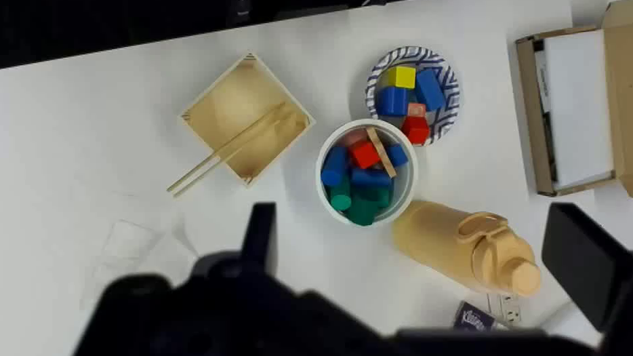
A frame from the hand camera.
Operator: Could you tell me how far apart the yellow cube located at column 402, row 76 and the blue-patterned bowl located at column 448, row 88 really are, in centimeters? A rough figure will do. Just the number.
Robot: 8
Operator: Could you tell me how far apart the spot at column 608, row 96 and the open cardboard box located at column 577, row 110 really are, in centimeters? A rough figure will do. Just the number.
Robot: 7
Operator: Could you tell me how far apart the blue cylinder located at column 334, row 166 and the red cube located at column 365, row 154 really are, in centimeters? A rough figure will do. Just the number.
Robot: 5
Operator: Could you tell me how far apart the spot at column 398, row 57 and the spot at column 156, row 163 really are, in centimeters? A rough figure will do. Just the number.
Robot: 38
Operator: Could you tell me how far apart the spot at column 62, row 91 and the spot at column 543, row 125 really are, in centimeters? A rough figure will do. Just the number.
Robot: 71
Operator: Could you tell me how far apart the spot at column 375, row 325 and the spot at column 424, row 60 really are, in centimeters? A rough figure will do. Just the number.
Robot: 42
